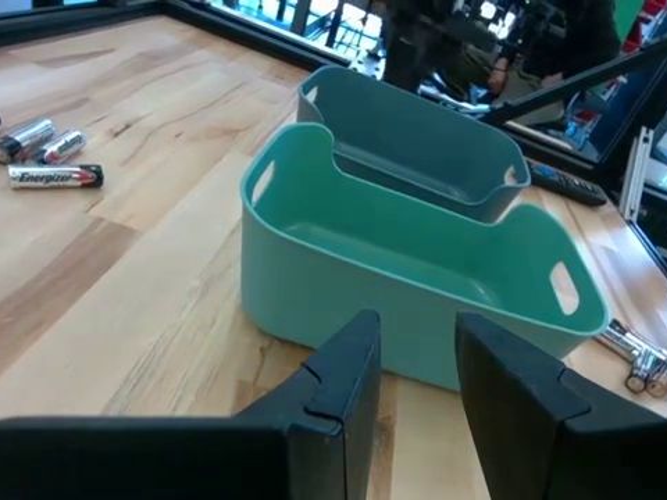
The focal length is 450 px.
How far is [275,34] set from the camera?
0.680 meters

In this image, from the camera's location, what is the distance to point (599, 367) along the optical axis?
308 millimetres

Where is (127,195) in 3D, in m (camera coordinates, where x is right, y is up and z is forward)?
(-0.133, 0.036, 0.307)

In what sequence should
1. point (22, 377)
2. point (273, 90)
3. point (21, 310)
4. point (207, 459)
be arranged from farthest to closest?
point (273, 90) > point (21, 310) > point (22, 377) > point (207, 459)

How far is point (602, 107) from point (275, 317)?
0.810m

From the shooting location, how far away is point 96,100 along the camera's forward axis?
0.389 metres

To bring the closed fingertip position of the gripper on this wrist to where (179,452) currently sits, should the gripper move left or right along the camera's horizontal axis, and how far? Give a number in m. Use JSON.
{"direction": "left", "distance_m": 0.033}

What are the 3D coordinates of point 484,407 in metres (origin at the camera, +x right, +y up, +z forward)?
(0.028, -0.030, 0.081)

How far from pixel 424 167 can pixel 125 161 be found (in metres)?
0.303

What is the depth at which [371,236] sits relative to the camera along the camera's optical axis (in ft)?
1.178

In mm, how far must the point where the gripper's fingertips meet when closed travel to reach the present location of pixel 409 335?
134

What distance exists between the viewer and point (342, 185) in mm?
343

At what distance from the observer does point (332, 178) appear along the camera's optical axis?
342 mm

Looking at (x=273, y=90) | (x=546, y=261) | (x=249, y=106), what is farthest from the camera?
(x=273, y=90)

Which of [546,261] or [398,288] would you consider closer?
[398,288]

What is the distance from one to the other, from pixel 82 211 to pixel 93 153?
67mm

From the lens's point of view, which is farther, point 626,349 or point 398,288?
point 626,349

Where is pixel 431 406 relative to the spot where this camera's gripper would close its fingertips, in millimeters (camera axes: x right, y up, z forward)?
(33, -66, 136)

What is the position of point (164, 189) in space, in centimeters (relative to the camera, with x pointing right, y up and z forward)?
(-11.5, 4.1, 32.3)

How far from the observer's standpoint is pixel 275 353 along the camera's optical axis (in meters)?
0.245

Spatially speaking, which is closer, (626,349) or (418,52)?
(626,349)

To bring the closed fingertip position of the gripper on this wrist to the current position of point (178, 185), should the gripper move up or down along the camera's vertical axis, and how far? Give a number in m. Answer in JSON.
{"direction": "up", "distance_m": 0.066}

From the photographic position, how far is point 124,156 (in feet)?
1.116

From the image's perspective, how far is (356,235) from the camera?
36.0 cm

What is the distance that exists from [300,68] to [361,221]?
1.223 ft

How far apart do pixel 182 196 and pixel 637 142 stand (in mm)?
748

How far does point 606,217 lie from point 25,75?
0.638 m
